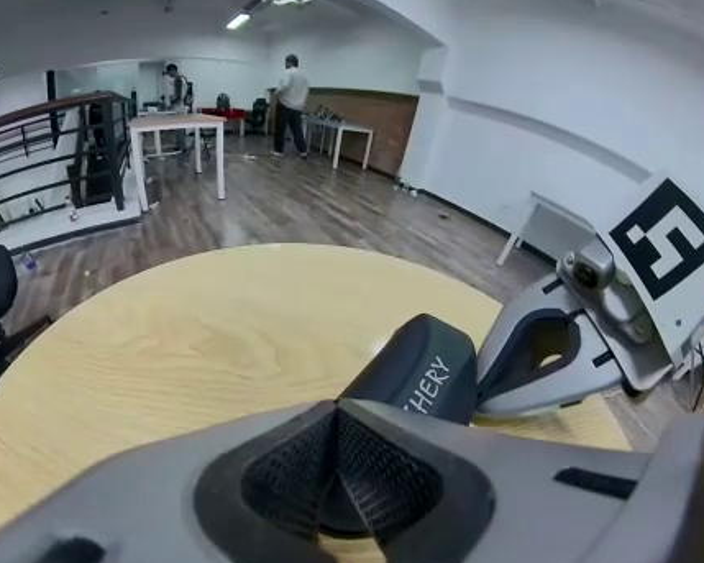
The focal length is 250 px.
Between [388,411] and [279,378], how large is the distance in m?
0.101

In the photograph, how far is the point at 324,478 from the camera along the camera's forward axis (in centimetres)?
8.8

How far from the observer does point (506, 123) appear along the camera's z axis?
2503 millimetres

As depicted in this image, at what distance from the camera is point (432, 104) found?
2938 mm

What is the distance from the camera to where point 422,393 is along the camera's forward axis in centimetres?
12.6

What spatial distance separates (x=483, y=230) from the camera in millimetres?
2980

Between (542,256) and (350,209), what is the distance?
7.983ft

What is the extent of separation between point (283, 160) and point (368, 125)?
160.8 cm

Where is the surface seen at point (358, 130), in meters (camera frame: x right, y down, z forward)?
(0.136, -2.486, 3.718)

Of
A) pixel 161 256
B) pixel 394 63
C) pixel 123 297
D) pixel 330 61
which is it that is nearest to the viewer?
pixel 123 297

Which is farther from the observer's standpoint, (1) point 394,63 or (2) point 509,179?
(1) point 394,63

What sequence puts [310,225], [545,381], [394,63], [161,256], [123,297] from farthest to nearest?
[394,63], [310,225], [161,256], [123,297], [545,381]

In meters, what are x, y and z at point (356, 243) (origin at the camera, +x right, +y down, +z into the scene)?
(0.040, -0.300, 1.950)

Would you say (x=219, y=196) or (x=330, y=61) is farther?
(x=330, y=61)

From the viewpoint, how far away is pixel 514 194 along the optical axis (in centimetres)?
273.4

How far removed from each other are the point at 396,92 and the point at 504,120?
174.9 cm

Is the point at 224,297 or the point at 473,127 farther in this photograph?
the point at 473,127

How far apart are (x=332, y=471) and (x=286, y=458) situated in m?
0.038

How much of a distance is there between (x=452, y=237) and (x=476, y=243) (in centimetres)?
30.9

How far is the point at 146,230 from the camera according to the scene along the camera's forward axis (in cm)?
148.0

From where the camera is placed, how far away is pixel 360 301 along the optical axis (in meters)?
0.264

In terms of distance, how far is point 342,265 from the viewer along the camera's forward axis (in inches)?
12.32

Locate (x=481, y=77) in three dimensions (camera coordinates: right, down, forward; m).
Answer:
(1.666, -2.533, 2.418)
